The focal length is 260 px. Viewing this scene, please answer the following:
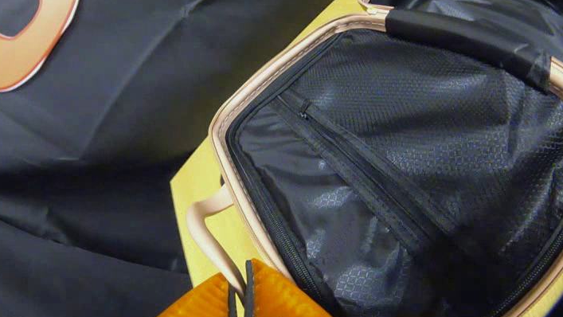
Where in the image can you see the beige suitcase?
[218, 134]

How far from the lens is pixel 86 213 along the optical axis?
356 millimetres

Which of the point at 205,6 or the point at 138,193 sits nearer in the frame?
the point at 205,6

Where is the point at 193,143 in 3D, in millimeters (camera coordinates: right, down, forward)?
(-145, -28, 401)

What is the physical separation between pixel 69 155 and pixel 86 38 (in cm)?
21.4

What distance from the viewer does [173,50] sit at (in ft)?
0.998

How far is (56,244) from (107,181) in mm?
175

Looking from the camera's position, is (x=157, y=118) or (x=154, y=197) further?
(x=154, y=197)

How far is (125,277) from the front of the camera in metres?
0.354

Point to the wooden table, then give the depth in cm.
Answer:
(190, 189), 40.8 cm

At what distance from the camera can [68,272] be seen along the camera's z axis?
0.276 m

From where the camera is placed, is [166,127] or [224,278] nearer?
[224,278]

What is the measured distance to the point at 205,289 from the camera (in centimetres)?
10.5

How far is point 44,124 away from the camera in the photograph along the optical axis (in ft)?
0.842

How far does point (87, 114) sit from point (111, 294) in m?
0.362

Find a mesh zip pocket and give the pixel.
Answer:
(412, 149)

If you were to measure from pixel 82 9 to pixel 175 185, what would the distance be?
1.259 ft

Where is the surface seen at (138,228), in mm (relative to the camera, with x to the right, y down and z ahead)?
(-283, 162, 430)

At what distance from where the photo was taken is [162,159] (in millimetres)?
391

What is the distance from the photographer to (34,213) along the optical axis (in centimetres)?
27.8
